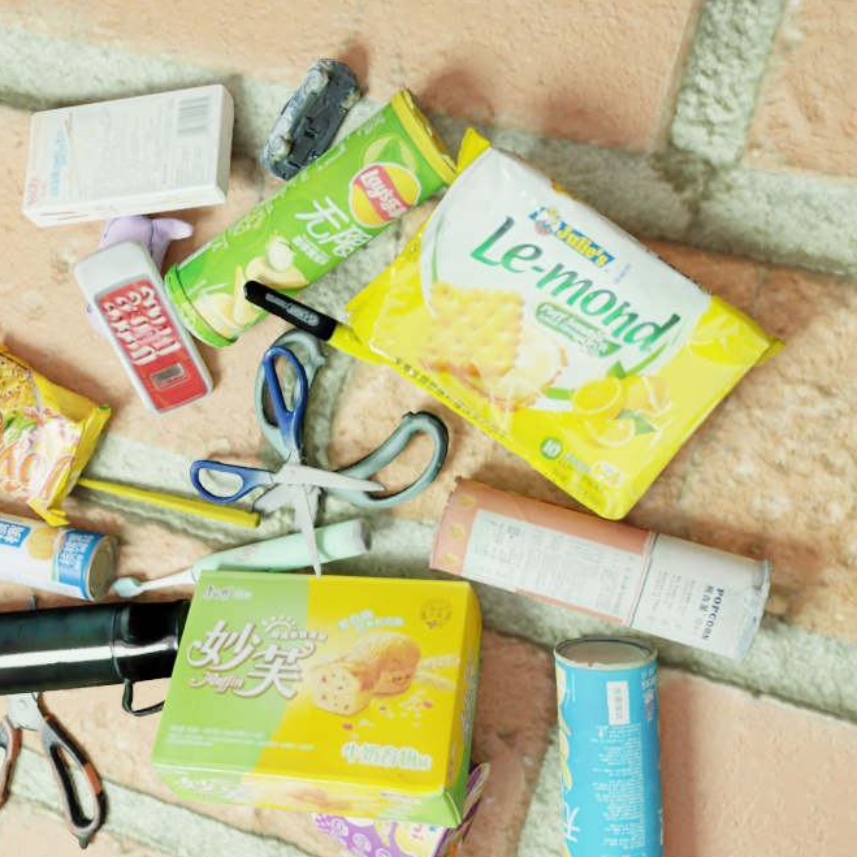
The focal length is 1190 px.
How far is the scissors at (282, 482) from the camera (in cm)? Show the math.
Edges: (189, 471), (322, 563)
True span parallel to the image plane ≈ 11.8 cm
Span in pixels = √((322 - 189)² + (563 - 471)²) = 162 px
Distance = focal length · true span / span in pixels = 1190 · 11.8 / 162 = 86.7 cm
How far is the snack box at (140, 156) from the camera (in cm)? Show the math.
Edges: (25, 169), (232, 140)
True span parallel to the image plane ≈ 15.3 cm
Span in pixels = √((232 - 25)² + (169 - 140)²) = 209 px
Distance = focal length · true span / span in pixels = 1190 · 15.3 / 209 = 87.1 cm
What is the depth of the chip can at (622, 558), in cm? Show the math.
Edges: (441, 515), (764, 614)
True span parallel to the image plane ≈ 22.9 cm
Span in pixels = √((764 - 441)² + (614 - 515)²) = 338 px
Distance = focal length · true span / span in pixels = 1190 · 22.9 / 338 = 80.6 cm
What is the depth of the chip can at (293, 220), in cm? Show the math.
Edges: (185, 324), (435, 130)
True span parallel to the image plane ≈ 22.2 cm
Span in pixels = √((435 - 185)² + (324 - 130)²) = 316 px
Distance = focal length · true span / span in pixels = 1190 · 22.2 / 316 = 83.6 cm
